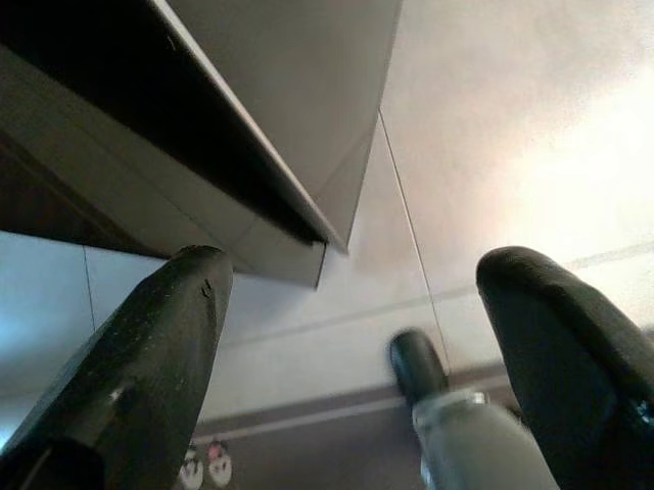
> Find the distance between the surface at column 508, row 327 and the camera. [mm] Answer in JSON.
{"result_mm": 90}
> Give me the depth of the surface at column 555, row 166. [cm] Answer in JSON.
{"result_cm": 60.1}
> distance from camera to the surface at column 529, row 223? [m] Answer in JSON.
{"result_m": 0.595}
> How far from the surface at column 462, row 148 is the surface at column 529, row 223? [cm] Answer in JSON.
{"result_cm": 14.6}
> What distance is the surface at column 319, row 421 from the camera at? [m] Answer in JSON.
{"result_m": 0.626}
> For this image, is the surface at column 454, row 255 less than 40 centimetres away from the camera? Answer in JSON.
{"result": false}
